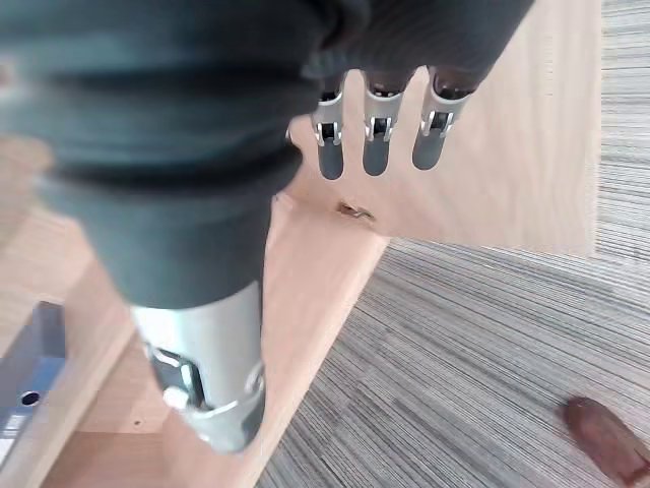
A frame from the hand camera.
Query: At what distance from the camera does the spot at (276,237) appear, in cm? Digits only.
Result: 79.6
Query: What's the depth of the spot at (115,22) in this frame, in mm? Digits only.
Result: 40
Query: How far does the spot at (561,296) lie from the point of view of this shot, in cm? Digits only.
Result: 53.9
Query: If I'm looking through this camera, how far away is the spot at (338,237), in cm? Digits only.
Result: 69.5
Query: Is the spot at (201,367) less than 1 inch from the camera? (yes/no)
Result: no
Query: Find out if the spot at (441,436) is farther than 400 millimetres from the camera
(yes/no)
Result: yes
